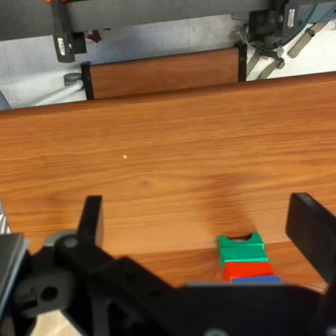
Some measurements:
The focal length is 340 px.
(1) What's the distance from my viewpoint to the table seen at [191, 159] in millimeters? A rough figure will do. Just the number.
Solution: 479
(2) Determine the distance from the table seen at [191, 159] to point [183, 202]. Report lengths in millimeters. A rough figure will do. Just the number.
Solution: 72
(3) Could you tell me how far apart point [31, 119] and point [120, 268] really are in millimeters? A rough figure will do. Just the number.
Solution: 392
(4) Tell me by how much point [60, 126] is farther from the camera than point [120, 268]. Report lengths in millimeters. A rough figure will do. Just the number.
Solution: 350
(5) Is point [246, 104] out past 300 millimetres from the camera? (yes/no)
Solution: Yes
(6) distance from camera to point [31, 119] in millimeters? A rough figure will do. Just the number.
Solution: 435
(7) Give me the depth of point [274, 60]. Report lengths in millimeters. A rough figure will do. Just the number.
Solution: 1180
